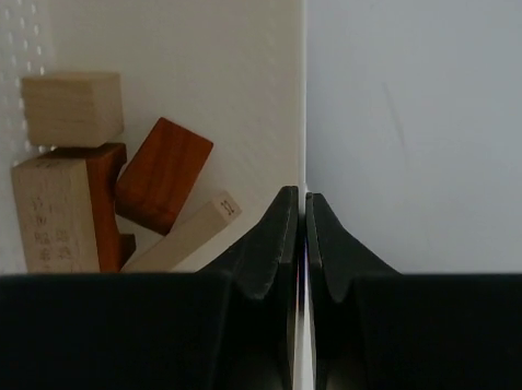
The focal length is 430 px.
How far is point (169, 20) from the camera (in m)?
0.202
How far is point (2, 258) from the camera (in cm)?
19.4
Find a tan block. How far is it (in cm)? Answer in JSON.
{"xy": [71, 108], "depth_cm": 19.7}
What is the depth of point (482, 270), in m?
0.800
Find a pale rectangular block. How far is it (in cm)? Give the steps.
Pixel: (219, 212)
Edges: (173, 228), (191, 252)
Apparent size = √((191 - 173)² + (252 - 228)²) = 30 px
Physical size ≈ 1.6 cm
Depth = focal length × physical size / apparent size = 430 × 1.6 / 30 = 22.9 cm
